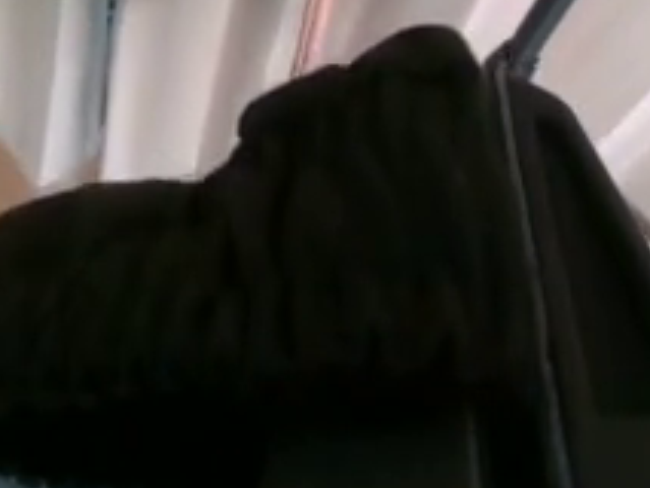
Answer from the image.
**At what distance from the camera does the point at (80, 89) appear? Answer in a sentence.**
The camera is separated from the point at (80, 89) by 119.8 cm.

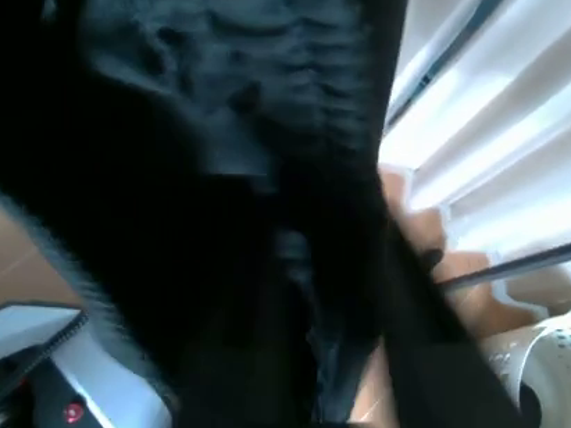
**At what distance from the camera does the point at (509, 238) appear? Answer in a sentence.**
The camera is separated from the point at (509, 238) by 107.6 cm.

